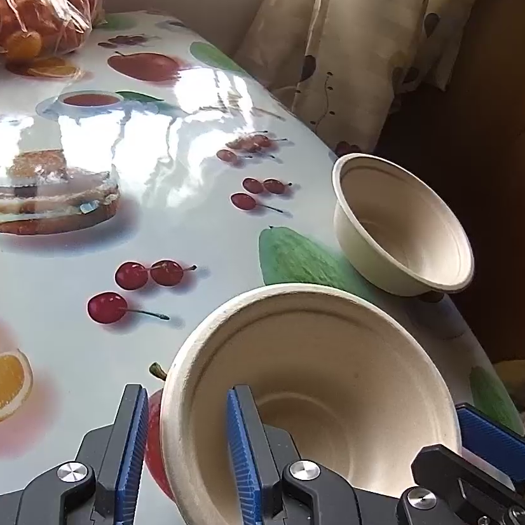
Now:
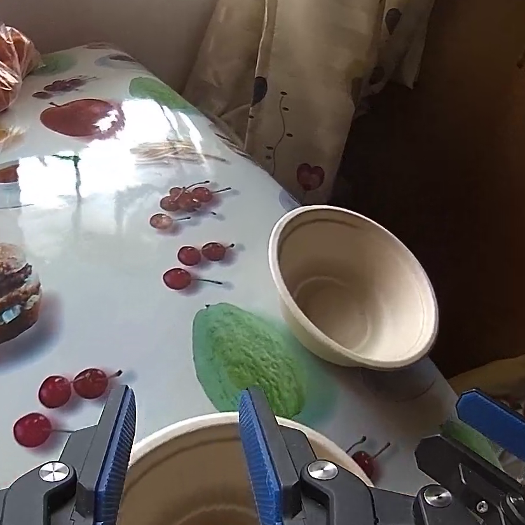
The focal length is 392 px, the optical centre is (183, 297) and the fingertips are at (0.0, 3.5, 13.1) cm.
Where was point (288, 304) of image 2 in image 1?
[353, 221]
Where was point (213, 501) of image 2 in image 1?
[274, 390]
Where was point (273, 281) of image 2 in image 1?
[338, 202]
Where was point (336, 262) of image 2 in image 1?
[382, 209]
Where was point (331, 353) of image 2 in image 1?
[388, 269]
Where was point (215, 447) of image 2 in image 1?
[285, 320]
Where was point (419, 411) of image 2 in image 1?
[453, 351]
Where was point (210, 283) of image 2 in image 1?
[272, 209]
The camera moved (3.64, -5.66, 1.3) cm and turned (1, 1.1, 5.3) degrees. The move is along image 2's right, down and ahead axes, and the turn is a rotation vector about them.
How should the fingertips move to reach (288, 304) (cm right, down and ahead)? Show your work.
In image 1: (353, 221)
Lens distortion: too large to triangulate
Depth ≈ 21.3 cm
Right of the camera ≈ 5.9 cm
Down from the camera ≈ 0.4 cm
From the fingertips = (right, down, depth) - fingertips = (5.9, 0.4, 21.3) - (0.0, 3.5, 13.1) = (5.9, -3.1, 8.2) cm
Between the fingers? no
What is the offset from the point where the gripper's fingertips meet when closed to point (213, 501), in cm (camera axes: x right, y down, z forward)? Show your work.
In image 1: (274, 390)
Lens distortion: too large to triangulate
Depth ≈ 17.5 cm
Right of the camera ≈ 1.5 cm
Down from the camera ≈ 10.1 cm
From the fingertips = (right, down, depth) - fingertips = (1.5, 10.1, 17.5) - (0.0, 3.5, 13.1) = (1.5, 6.6, 4.4) cm
Between the fingers? no
